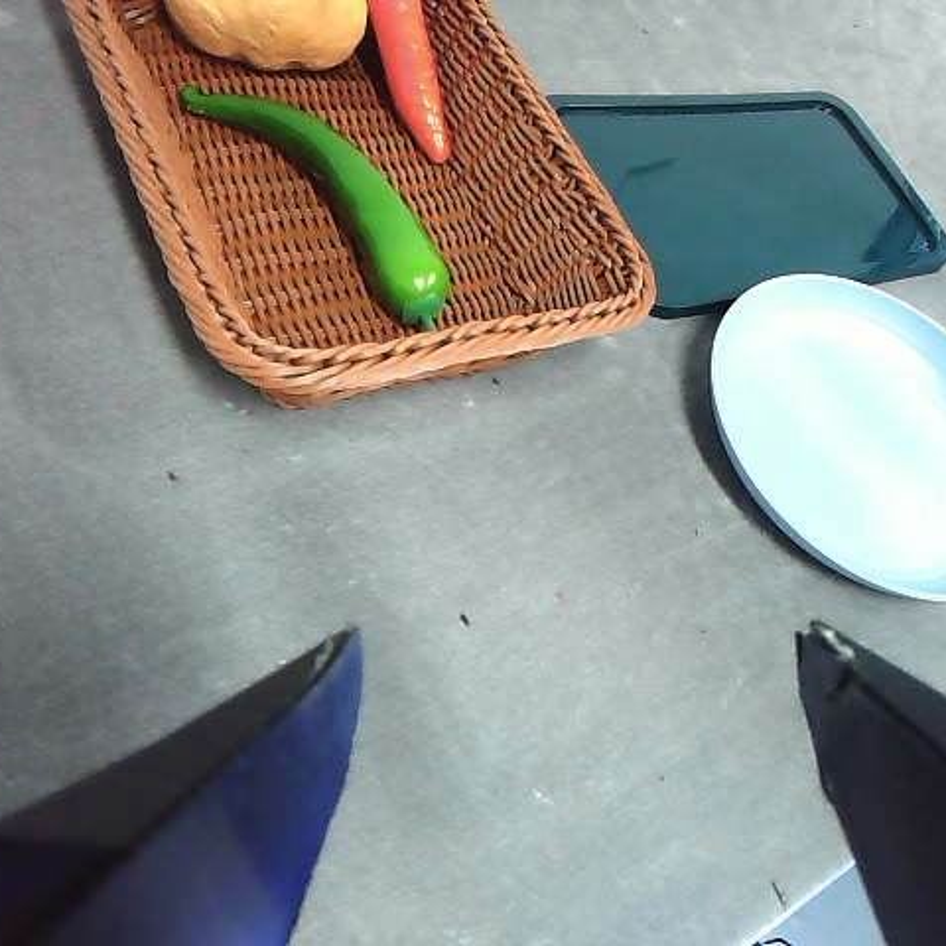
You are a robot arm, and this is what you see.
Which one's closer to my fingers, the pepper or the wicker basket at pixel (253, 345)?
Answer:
The wicker basket.
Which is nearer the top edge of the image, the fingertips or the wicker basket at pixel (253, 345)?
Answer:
The wicker basket at pixel (253, 345).
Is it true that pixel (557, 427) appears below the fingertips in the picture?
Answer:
No.
